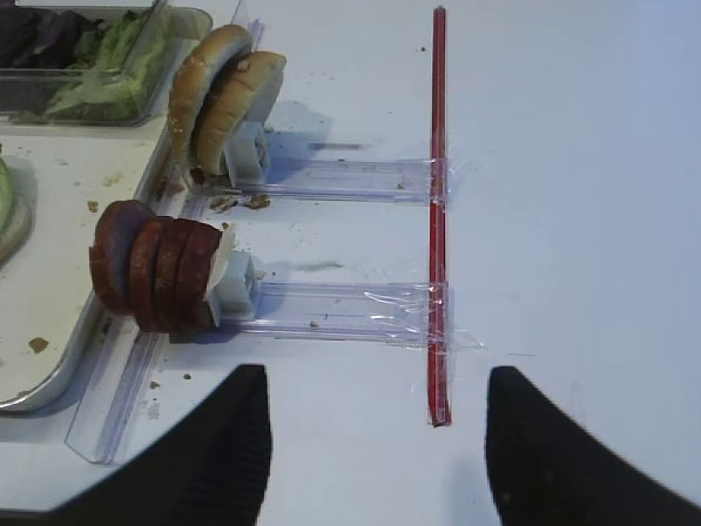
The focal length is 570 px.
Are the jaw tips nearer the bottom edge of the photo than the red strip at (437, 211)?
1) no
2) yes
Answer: 2
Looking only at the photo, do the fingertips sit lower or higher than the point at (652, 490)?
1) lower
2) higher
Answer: 2
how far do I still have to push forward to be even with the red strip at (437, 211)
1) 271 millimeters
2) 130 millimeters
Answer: 1
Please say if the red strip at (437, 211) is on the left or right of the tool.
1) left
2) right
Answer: 2
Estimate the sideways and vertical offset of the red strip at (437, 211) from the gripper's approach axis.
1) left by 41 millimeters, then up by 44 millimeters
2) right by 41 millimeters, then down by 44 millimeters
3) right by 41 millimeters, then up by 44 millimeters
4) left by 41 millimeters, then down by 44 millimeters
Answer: 2
